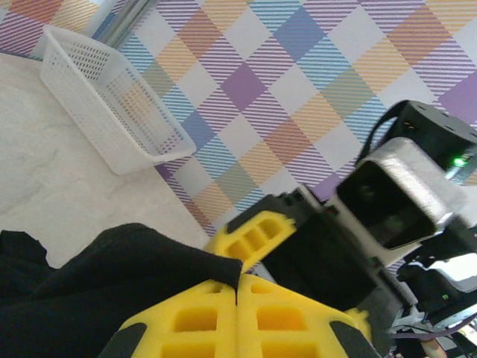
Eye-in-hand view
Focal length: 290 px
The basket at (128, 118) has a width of 34.6 centimeters.
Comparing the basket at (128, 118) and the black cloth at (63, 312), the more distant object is the basket.
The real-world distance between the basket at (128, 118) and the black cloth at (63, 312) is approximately 75.1 centimeters.
